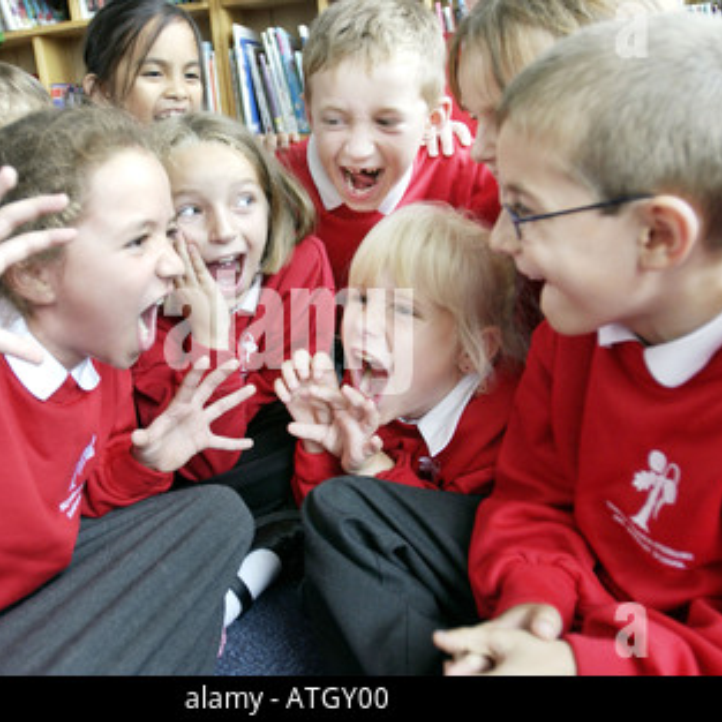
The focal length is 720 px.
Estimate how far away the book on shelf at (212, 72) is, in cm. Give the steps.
Endpoints: (207, 41), (213, 111)
Real size ≈ 27.0 cm
Size in the image = √((213 − 207)² + (111 − 41)²) = 70 px
Distance = focal length × real size ÷ size in the image = 720 × 27.0 ÷ 70 = 277.7 cm
